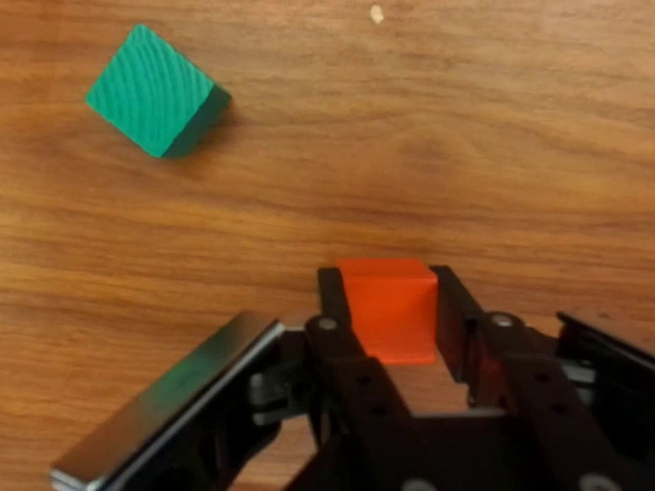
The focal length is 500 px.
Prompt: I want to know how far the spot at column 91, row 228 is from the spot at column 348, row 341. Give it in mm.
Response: Approximately 121 millimeters.

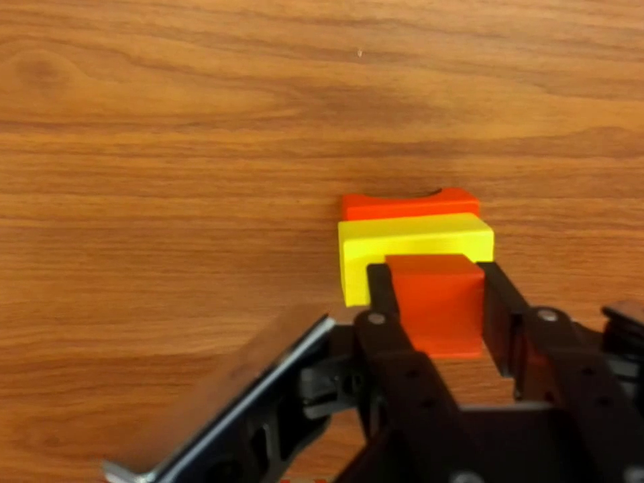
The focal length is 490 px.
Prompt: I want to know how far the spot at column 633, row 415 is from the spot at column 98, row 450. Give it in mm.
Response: Approximately 292 millimeters.

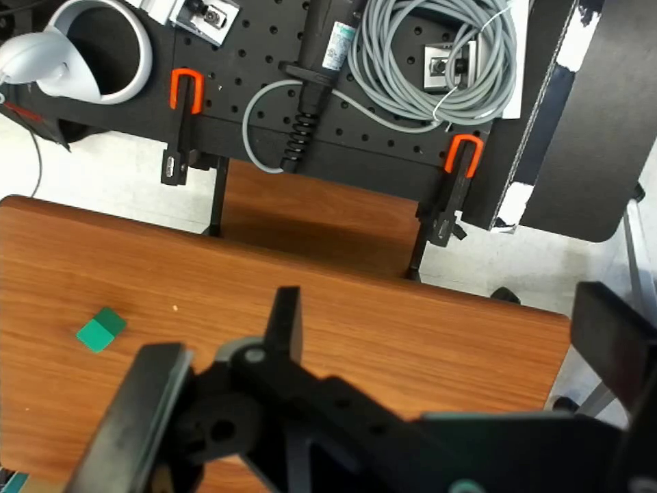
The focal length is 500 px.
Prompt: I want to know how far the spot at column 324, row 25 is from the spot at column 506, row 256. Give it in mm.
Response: Approximately 971 millimeters.

